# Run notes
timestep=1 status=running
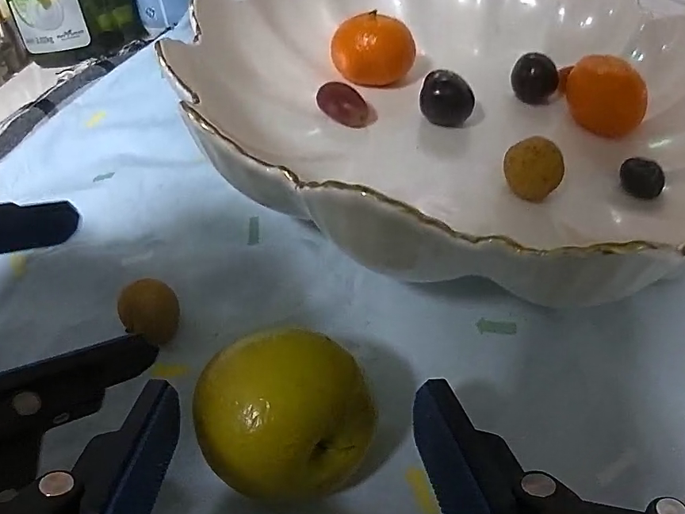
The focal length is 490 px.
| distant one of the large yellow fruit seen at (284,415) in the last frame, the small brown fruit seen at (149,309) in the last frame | the small brown fruit |
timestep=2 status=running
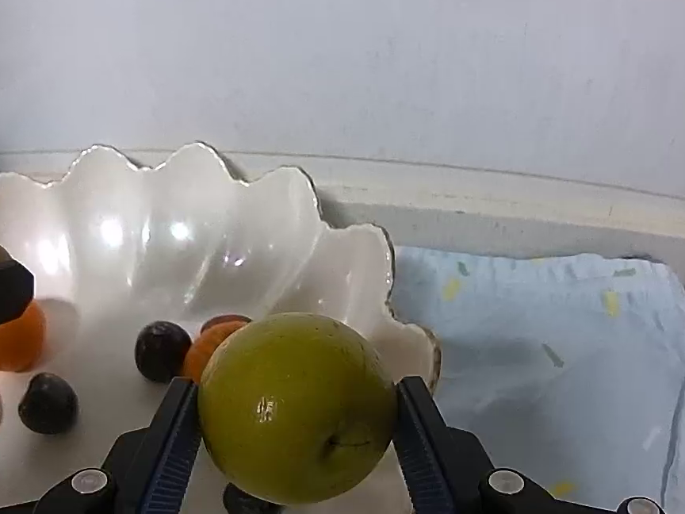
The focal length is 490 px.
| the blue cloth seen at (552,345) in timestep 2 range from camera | 0.224 m |
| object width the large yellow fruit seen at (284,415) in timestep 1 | 0.045 m |
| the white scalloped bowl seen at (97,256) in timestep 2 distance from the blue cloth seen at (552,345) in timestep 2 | 0.256 m |
